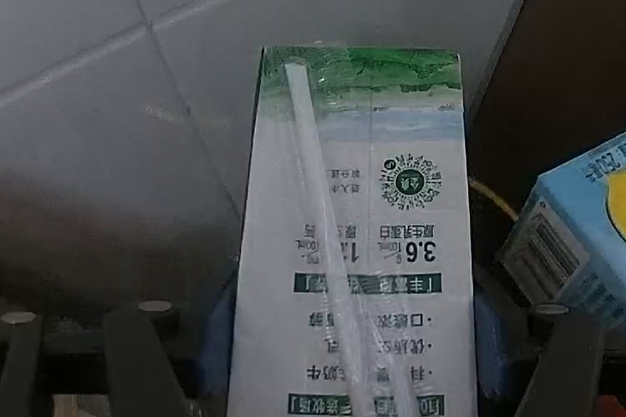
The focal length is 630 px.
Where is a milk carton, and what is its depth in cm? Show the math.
Pixel: (357, 263)
Edges: (241, 253), (471, 247)
Size in the image = √((471 − 241)² + (253 − 247)²) = 230 px
Physical size ≈ 4.9 cm
Distance from the camera = focal length × physical size / size in the image = 630 × 4.9 / 230 = 13.4 cm
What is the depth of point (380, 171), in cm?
14.1
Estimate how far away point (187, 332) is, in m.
0.101
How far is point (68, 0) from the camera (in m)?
0.202
